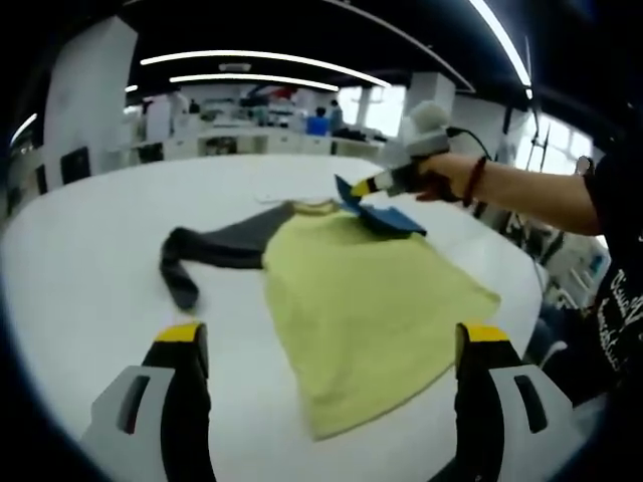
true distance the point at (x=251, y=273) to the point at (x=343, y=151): 135.8in.
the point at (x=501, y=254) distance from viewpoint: 18.3in.
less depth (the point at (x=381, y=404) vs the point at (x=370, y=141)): The point at (x=381, y=404).
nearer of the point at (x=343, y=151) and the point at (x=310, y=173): The point at (x=310, y=173).
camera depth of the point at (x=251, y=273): 11.1in.
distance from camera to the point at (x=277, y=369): 6.8in.
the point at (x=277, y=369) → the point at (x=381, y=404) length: 4.1in.
